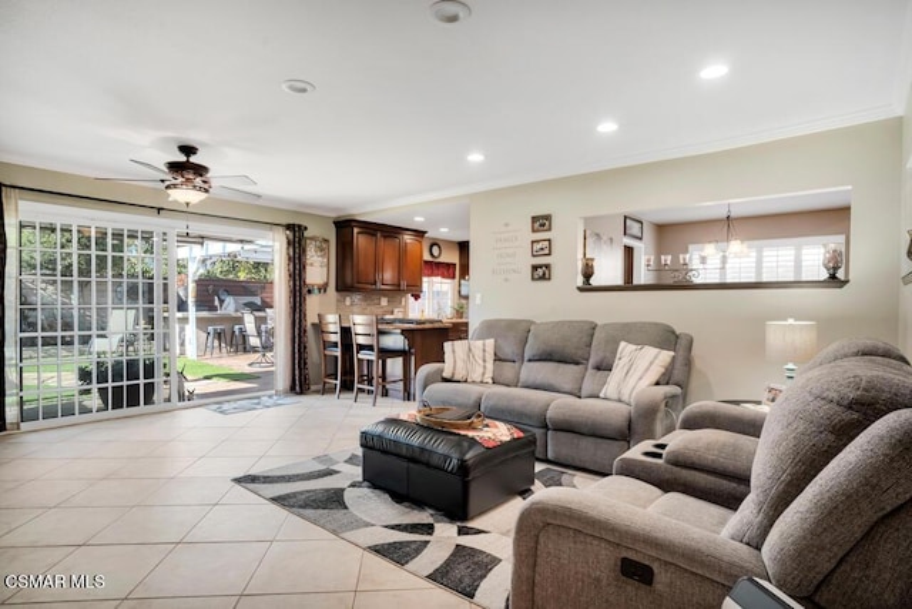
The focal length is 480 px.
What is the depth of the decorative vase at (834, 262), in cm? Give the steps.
Edges: (835, 244), (831, 280)
True span ≈ 25.2 cm
Apparent span = √((835 − 831)² + (280 − 244)²) = 36 px
Depth = focal length × true span ÷ apparent span = 480 × 25.2 ÷ 36 = 336.0 cm
